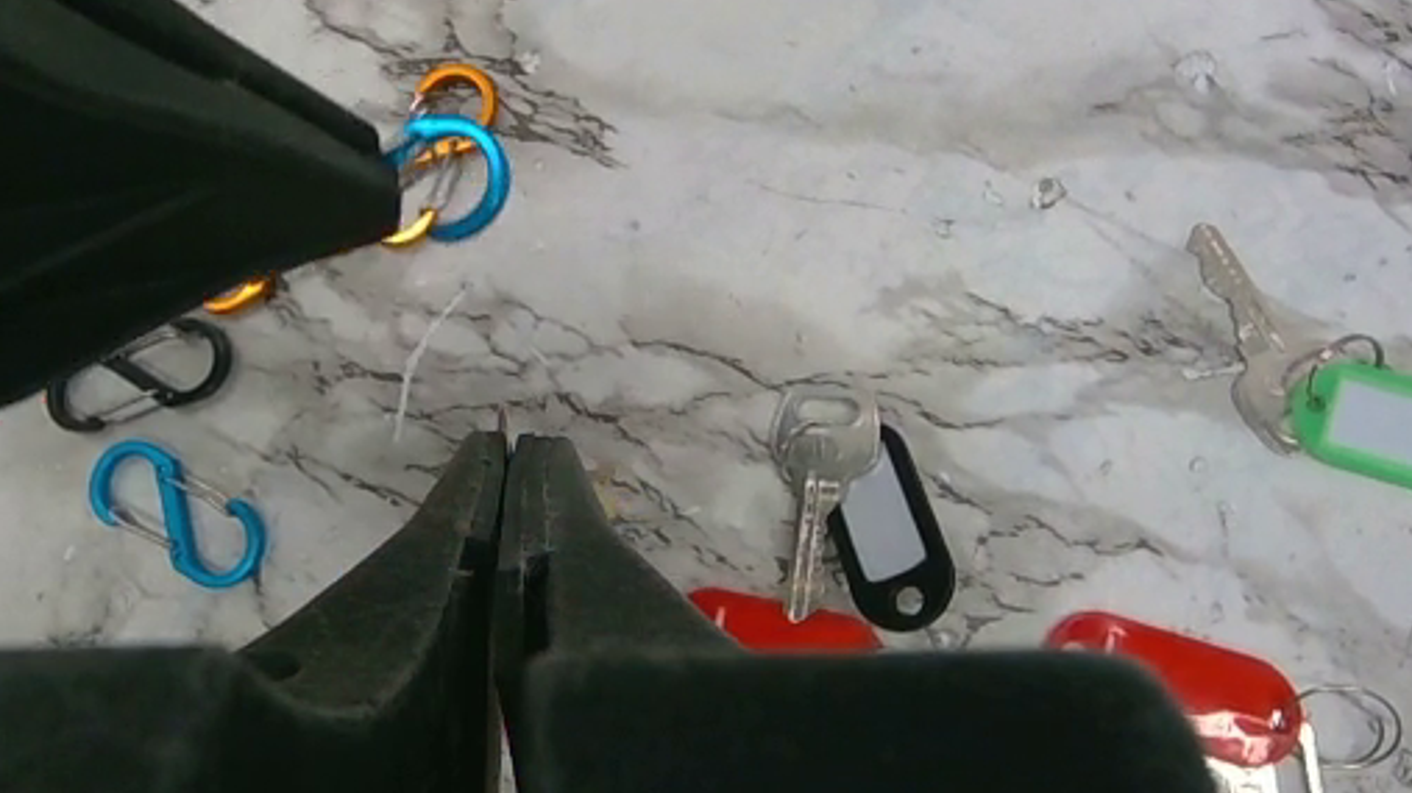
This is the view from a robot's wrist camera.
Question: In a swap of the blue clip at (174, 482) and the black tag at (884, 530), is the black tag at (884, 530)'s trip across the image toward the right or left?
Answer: left

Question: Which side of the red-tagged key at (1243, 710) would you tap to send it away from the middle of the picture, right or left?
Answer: left

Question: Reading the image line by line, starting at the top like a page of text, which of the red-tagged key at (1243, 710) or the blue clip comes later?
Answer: the red-tagged key

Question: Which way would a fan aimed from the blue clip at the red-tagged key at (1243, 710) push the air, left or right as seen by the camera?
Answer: right

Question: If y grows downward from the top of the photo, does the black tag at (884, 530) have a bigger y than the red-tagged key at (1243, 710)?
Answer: no

